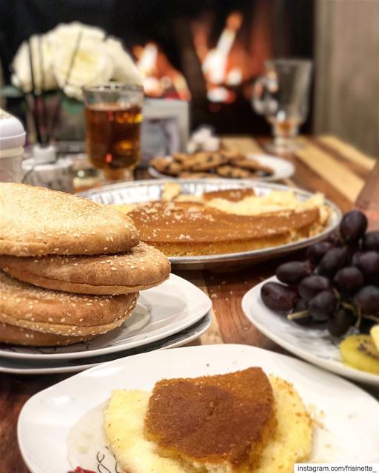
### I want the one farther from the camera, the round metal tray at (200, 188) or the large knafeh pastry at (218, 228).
round metal tray

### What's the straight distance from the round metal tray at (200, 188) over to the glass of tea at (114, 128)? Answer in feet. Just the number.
0.5

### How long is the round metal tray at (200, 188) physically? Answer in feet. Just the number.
1.0

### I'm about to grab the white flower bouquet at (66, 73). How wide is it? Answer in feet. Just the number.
0.6

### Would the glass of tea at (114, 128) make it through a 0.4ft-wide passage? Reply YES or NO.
YES

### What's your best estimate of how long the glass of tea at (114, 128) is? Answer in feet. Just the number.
0.4

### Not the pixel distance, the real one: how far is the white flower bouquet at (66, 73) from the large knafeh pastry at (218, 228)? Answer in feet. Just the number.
1.6

